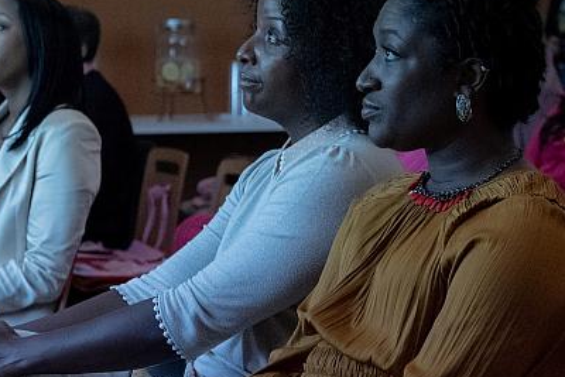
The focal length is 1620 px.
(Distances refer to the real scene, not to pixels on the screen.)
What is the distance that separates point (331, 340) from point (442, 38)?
44 cm

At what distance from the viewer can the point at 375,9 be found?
2.87m

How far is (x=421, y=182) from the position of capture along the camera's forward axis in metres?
2.29

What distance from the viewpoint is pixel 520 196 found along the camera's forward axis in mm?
2066

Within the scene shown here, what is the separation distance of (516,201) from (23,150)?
1.73 m

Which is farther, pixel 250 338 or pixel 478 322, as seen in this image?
pixel 250 338

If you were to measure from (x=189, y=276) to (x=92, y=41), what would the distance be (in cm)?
351

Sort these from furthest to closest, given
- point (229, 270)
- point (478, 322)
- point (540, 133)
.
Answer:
1. point (540, 133)
2. point (229, 270)
3. point (478, 322)

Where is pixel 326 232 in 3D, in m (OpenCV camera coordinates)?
(0.07, 0.07, 2.59)

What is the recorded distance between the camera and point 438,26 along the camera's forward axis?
2.21 metres

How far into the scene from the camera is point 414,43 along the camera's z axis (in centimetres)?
222

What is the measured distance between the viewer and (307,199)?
8.53 feet

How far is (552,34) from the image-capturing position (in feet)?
25.2

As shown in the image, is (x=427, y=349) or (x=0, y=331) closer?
(x=427, y=349)

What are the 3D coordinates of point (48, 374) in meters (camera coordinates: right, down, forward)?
(-0.39, 0.31, 2.76)

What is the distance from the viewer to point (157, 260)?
435 centimetres

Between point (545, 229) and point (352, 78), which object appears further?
point (352, 78)

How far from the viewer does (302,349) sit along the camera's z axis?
228 centimetres

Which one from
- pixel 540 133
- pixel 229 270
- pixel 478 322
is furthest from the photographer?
pixel 540 133

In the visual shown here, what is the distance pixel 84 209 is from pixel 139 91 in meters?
4.32

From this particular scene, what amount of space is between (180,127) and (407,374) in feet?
17.5

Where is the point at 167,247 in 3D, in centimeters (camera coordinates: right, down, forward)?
(-37, 19, 529)

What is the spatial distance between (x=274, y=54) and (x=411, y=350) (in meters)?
0.86
